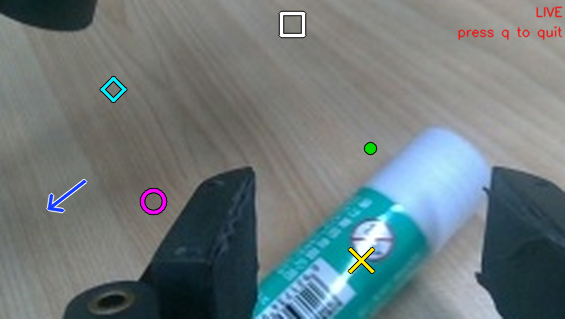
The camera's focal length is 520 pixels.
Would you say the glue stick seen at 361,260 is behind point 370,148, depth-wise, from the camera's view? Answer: no
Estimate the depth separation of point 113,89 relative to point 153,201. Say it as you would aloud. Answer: thirty-nine millimetres
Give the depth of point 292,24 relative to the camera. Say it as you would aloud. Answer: two hundred nine millimetres
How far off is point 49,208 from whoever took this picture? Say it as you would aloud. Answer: one hundred seventy-eight millimetres
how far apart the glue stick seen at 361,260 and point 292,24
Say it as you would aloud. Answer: one hundred twenty-two millimetres
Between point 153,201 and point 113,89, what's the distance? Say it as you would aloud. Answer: sixty-one millimetres
